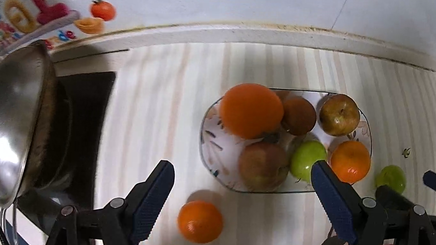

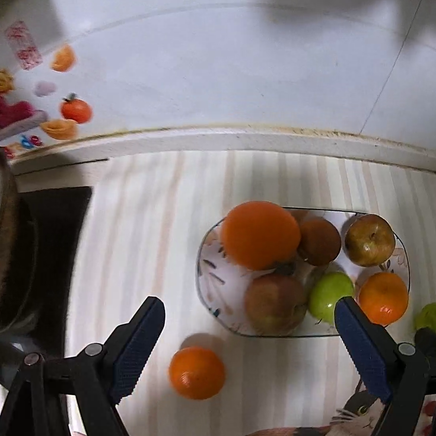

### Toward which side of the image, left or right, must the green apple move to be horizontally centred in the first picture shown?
left

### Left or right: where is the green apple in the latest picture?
right

